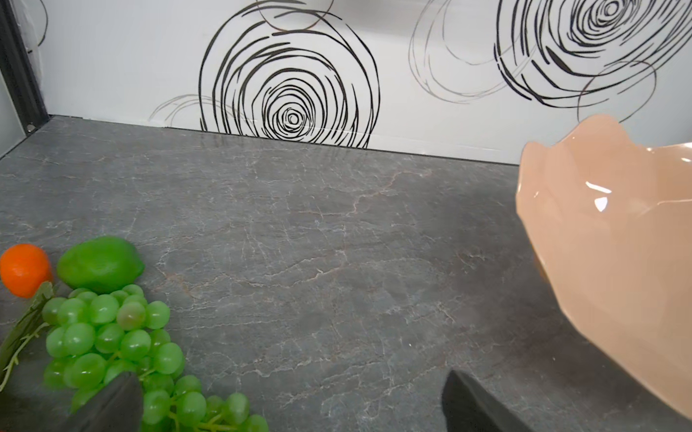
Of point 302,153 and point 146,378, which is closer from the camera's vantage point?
point 146,378

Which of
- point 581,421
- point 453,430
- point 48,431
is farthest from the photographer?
point 581,421

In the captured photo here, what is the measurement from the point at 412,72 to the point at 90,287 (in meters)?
0.532

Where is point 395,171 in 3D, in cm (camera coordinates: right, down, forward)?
(7.5, -6.7, 54.4)

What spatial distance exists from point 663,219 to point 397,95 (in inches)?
14.47

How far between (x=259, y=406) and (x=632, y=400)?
1.055 feet

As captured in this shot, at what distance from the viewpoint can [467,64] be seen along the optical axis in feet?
1.873

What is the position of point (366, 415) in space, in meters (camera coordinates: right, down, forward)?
(0.013, 0.141, 0.263)

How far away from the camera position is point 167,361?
0.209 metres

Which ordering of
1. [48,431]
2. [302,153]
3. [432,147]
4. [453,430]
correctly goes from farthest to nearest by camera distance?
[432,147] → [302,153] → [48,431] → [453,430]

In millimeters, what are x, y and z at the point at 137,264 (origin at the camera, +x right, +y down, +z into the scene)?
(-185, 41, 268)

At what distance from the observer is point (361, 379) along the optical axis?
0.924 feet

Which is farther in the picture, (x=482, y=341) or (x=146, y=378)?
(x=482, y=341)

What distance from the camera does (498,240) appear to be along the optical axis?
467 millimetres

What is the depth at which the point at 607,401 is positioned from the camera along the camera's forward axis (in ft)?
1.078

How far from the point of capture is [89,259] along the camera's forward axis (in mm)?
243

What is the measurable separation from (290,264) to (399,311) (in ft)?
0.385

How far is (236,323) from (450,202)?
35.0 cm

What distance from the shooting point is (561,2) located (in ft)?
1.766

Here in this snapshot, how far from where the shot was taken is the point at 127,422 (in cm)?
8.0

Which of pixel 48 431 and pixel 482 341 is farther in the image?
pixel 482 341

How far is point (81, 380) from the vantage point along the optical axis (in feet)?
0.587

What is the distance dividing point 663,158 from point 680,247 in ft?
0.247
